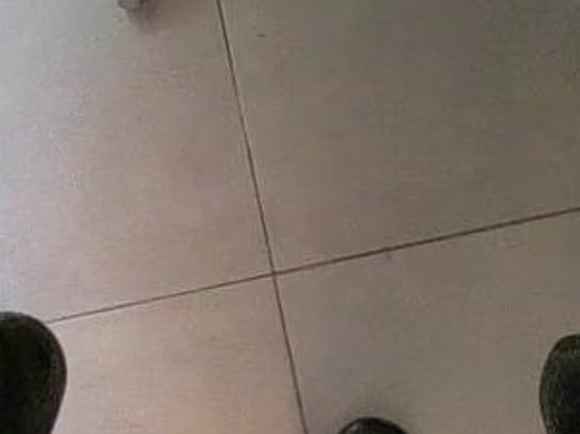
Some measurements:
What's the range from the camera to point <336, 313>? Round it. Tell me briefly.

In camera coordinates, point <336, 313> has a depth of 64 cm.

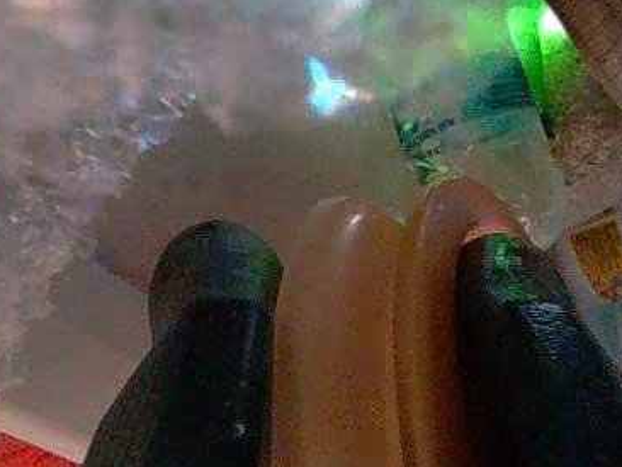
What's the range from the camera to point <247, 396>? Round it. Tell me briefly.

In camera coordinates, point <247, 396> has a depth of 7 cm.

